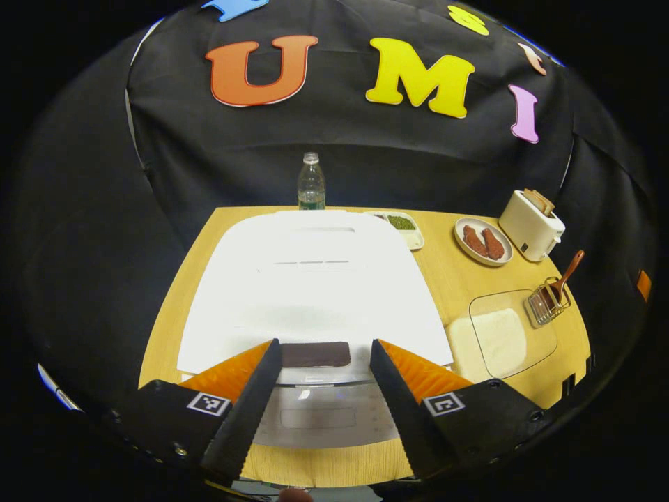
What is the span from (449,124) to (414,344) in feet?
2.300

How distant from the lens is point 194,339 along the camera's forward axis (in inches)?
5.64

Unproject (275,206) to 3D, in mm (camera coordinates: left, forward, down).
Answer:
(182, 662, -159)

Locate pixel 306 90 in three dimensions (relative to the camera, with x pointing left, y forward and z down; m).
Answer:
(0.072, 0.446, -0.491)

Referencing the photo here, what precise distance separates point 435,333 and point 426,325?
12 mm

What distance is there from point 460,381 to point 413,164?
683mm

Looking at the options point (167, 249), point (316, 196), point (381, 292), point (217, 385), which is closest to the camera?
point (217, 385)

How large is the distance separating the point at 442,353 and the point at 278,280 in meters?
0.170

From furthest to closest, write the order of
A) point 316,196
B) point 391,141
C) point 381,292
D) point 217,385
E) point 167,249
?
1. point 167,249
2. point 391,141
3. point 316,196
4. point 381,292
5. point 217,385

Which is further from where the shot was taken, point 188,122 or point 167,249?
point 167,249

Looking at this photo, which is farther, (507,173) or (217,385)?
(507,173)

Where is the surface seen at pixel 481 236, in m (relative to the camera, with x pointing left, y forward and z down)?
(-0.410, 0.525, -0.046)

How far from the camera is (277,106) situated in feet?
1.534

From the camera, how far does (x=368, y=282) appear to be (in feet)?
0.706

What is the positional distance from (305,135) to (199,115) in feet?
1.079

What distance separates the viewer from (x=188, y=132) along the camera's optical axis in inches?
17.82

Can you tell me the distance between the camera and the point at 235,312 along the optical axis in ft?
0.578

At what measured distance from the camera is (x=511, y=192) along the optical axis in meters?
0.632

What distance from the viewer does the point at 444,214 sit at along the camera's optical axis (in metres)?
0.627

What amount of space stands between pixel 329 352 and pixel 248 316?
7.9 centimetres

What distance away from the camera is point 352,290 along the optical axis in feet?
0.682

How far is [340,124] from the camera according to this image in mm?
522

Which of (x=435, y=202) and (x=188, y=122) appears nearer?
(x=188, y=122)
